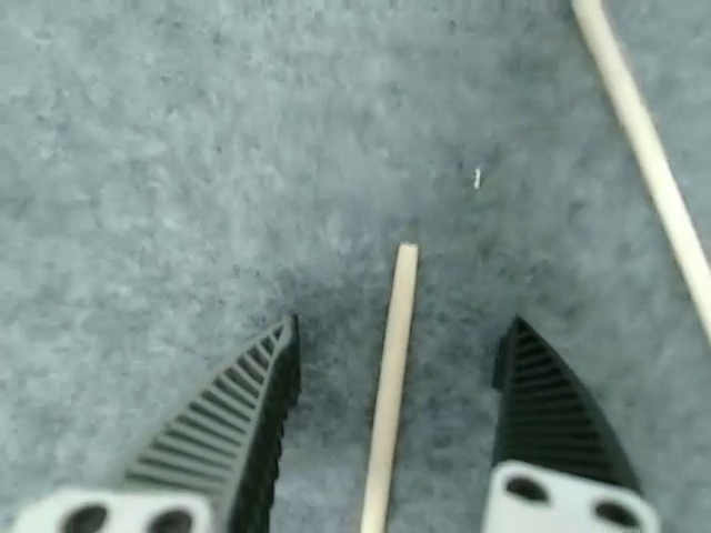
Q1. Compute the depth of the point at (269, 81) in camera coordinates. Answer in inches.
A1. 5 in

Q2. Compute the depth of the point at (92, 163) in camera coordinates. Answer in inches.
A2. 5 in

Q3. Compute the depth of the point at (509, 408) in camera coordinates. Answer in inches.
A3. 4 in

Q4. Compute the depth of the point at (488, 282) in camera coordinates. Answer in inches.
A4. 5 in

Q5. Compute the depth of the point at (52, 317) in camera coordinates. Answer in inches.
A5. 5 in

Q6. Compute the depth of the point at (298, 508) in camera coordinates. Answer in inches.
A6. 5 in

Q7. Say how far the point at (488, 282) is from the point at (298, 508). Answer in inches.
A7. 3 in

Q8. Say how far the point at (52, 317) is from the point at (269, 81). Answer in inches.
A8. 3 in

